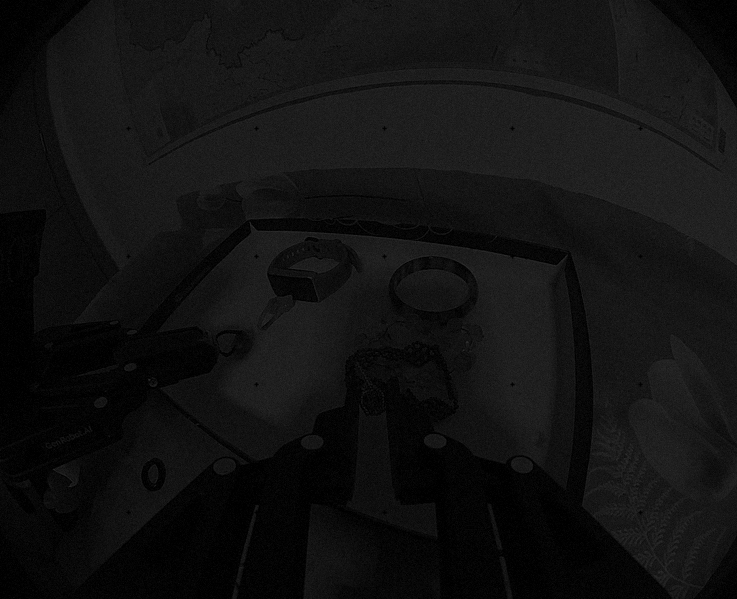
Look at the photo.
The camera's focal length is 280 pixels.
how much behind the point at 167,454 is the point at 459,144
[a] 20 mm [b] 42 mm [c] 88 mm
[c] 88 mm
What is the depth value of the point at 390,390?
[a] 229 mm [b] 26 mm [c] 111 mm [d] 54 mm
[c] 111 mm
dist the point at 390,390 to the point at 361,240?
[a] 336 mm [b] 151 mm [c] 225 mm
[b] 151 mm
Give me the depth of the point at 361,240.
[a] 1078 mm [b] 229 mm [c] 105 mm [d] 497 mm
[b] 229 mm
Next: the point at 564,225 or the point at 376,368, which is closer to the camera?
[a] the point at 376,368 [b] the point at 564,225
[a] the point at 376,368
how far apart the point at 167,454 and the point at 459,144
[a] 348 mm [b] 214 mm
[a] 348 mm
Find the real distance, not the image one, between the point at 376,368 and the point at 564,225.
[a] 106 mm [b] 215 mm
[b] 215 mm
